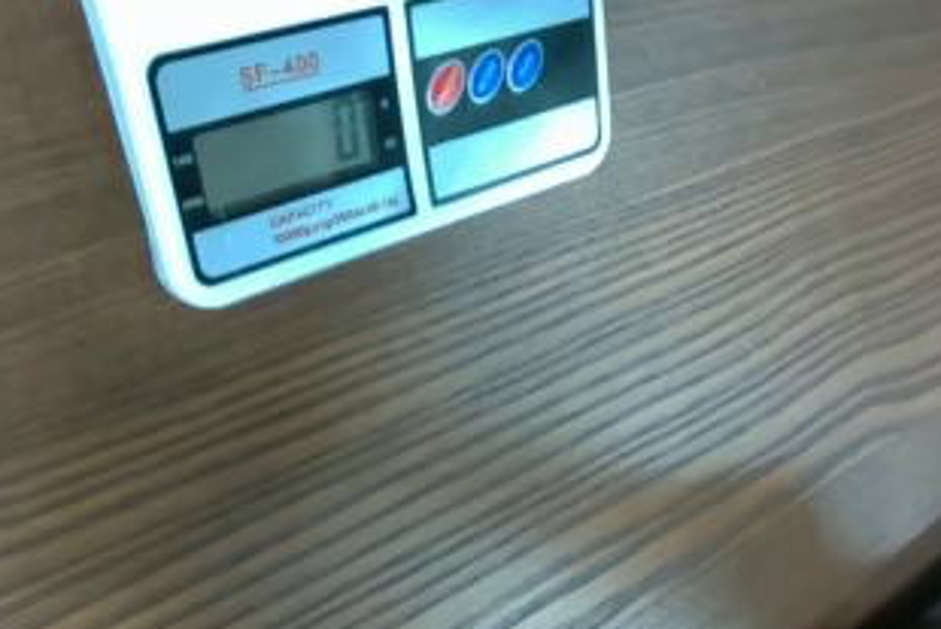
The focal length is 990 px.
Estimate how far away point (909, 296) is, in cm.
43.8
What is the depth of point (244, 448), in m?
0.273
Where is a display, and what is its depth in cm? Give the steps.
Location: (292, 147)
Endpoints: (276, 111), (299, 187)
Size in pixels = sqrt((299 - 276)^2 + (187 - 111)^2) = 79 px
Real size ≈ 1.9 cm
Depth = focal length * real size / size in pixels = 990 * 1.9 / 79 = 23.8 cm
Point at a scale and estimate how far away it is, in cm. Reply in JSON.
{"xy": [359, 80], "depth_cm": 25.2}
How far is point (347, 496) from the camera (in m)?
0.293
